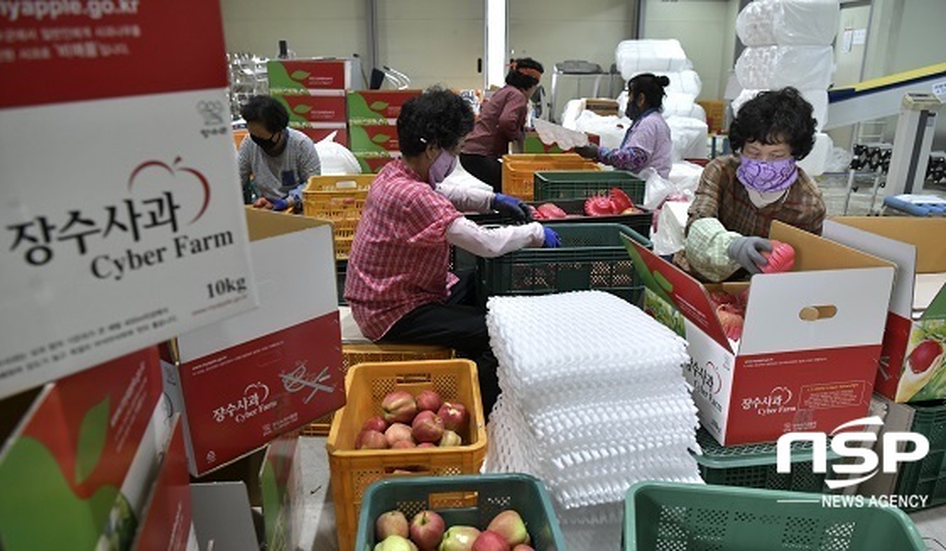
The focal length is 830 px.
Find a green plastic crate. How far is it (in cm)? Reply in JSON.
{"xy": [566, 264], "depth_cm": 210.4}
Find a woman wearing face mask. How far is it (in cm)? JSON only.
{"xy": [423, 240], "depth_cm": 207.2}
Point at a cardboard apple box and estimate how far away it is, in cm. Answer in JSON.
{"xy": [781, 340], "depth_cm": 161.7}
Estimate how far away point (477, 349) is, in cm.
216.7
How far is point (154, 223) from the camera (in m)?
0.993
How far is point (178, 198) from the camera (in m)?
1.005
